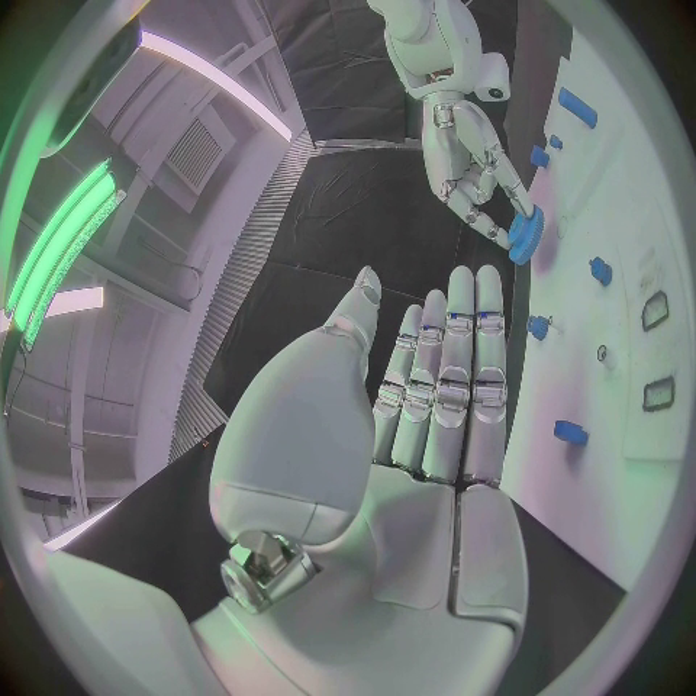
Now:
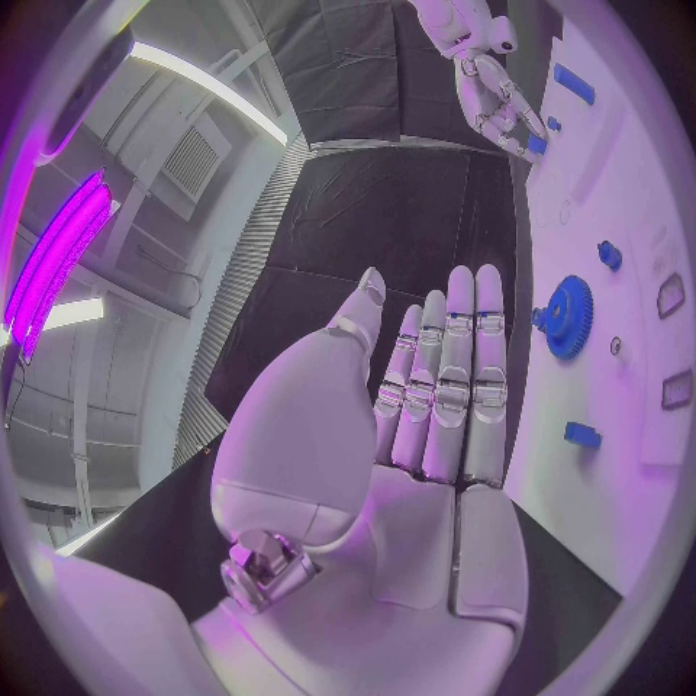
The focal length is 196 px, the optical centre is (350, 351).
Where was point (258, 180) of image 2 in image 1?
[261, 175]
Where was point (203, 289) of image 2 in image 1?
[204, 282]
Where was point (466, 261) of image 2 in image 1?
[466, 261]
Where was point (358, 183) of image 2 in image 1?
[362, 183]
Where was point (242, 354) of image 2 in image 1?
[242, 348]
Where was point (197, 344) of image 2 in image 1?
[197, 337]
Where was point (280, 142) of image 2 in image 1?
[284, 138]
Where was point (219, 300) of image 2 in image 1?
[220, 294]
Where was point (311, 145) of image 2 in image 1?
[315, 143]
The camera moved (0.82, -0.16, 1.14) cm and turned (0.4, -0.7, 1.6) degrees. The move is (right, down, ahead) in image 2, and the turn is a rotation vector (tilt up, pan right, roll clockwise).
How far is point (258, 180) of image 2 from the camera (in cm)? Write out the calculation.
Match in image 1: (261, 175)
Lens distortion: too large to triangulate
Depth by eye ≈ 132.4 cm
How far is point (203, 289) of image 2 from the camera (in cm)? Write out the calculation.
Match in image 1: (204, 282)
Lens distortion: too large to triangulate
Depth by eye ≈ 131.1 cm
